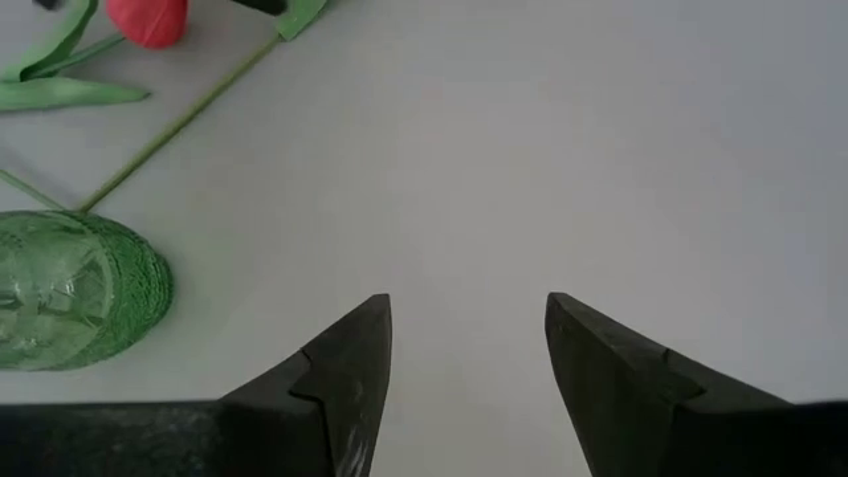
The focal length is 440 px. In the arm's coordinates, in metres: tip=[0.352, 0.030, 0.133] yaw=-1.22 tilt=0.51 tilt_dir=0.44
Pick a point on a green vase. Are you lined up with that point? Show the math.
Green vase: pixel (66, 292)
Spot straight below the gripper: (459, 309)
Error right in the image ≈ -0.159 m
Error up in the image ≈ 0.006 m
Image right, in the arm's axes = (cos(yaw), sin(yaw)) = (cos(-1.22), sin(-1.22)) = (0.344, -0.939)
Image up, in the arm's axes = (-sin(yaw), cos(yaw)) = (0.939, 0.344)
Move = error right × image right + error up × image up = -0.159 × (0.344, -0.939) + 0.006 × (0.939, 0.344) = (-0.049, 0.151) m
Target = tip + move = (0.352, 0.030) + (-0.049, 0.151) = (0.303, 0.181) m
Length of the move = √((-0.049)² + 0.151²) = 0.159 m
Lined up (within 0.02 m)? 0.159 ≥ 0.02, so no
